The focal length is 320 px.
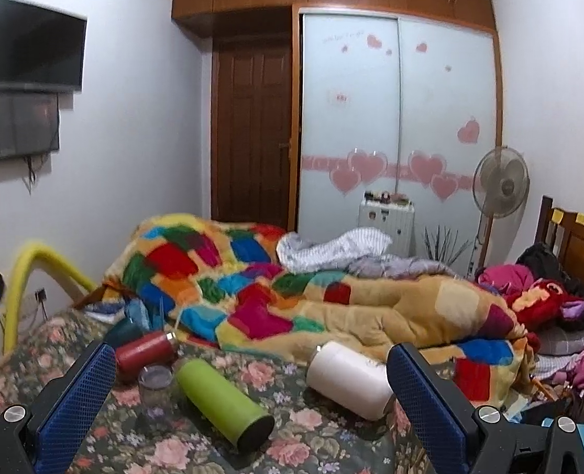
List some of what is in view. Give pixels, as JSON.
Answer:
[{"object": "glass cup", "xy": [155, 393]}]

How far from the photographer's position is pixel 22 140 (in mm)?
984

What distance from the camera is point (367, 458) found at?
36.2cm

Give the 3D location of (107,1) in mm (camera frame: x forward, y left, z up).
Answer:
(1345, 1051, 1486)

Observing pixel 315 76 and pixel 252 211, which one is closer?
pixel 315 76

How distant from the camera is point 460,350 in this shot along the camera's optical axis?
69.7cm

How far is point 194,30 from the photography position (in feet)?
7.982

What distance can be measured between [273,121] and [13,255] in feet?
7.794

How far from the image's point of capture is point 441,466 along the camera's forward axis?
2.92 inches

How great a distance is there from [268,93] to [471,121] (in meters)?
1.765

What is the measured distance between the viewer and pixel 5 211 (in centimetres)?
100.1

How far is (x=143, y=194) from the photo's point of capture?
7.054ft

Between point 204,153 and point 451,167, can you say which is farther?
point 204,153

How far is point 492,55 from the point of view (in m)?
1.796

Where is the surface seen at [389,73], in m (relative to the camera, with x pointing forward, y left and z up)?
(2.022, -0.720, 1.154)

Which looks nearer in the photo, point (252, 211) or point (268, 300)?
point (268, 300)

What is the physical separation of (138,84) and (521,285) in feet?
8.250

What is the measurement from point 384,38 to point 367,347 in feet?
6.983
